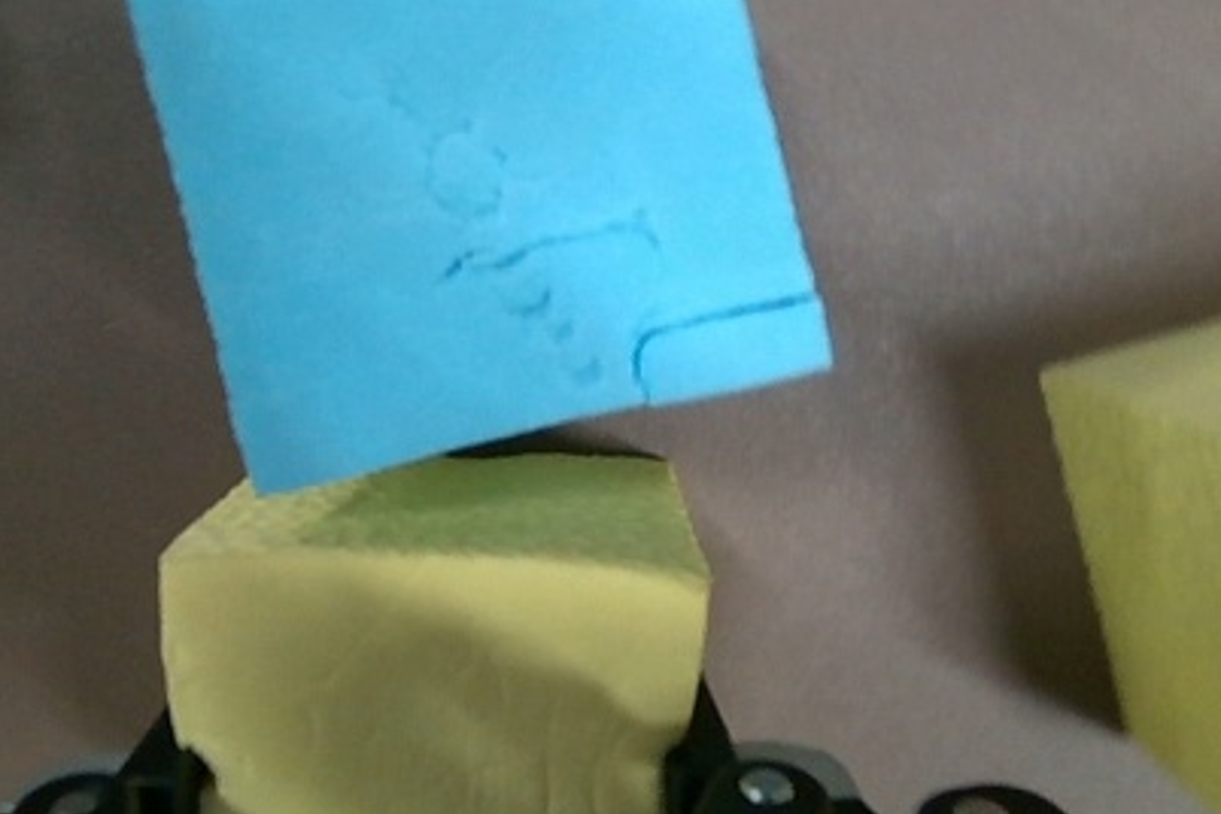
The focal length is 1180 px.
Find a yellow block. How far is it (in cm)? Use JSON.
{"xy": [432, 666], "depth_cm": 11.9}
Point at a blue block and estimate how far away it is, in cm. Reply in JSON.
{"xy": [466, 119], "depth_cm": 11.9}
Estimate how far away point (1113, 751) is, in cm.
17.8
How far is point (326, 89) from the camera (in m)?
0.120
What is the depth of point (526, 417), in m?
0.120
